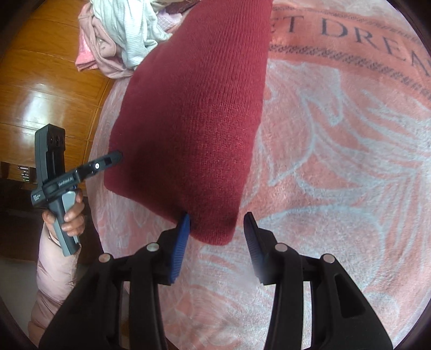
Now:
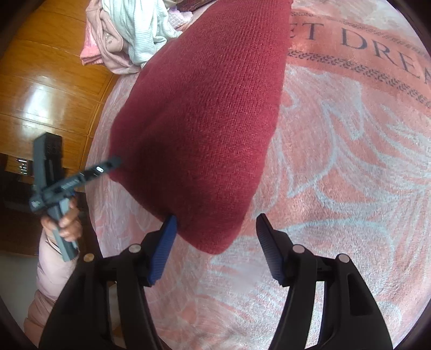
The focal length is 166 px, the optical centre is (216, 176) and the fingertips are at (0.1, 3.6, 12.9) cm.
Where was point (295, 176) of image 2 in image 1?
[275, 165]
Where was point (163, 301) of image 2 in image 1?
[161, 294]
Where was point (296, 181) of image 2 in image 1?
[276, 169]
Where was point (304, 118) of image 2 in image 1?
[283, 109]
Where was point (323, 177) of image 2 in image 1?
[302, 165]
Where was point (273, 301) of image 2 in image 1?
[261, 289]
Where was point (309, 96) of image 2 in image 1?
[288, 87]
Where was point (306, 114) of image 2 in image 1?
[285, 105]
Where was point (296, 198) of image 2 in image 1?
[277, 186]
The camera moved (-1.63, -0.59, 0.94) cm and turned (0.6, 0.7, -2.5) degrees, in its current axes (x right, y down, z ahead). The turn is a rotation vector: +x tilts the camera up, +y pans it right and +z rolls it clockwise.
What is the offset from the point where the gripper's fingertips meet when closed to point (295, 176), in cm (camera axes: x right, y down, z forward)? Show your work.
Same point in image 1: (275, 165)
Lens distortion: too large to triangulate
Depth ≈ 12.4 cm
Right of the camera ≈ 6.4 cm
Down from the camera ≈ 0.0 cm
Offset = (right, down, depth) - fingertips = (6.4, 0.0, 12.4) - (0.1, 3.6, 12.9) = (6.3, -3.6, -0.5) cm
Would closing now pinch that exact spot? no
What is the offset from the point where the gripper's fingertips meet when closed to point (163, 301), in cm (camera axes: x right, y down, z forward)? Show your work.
Same point in image 1: (161, 294)
Lens distortion: too large to triangulate
Depth ≈ 19.3 cm
Right of the camera ≈ -8.3 cm
Down from the camera ≈ 19.5 cm
Offset = (right, down, depth) - fingertips = (-8.3, 19.5, 19.3) - (0.1, 3.6, 12.9) = (-8.4, 15.9, 6.4) cm
Would closing now pinch that exact spot? no
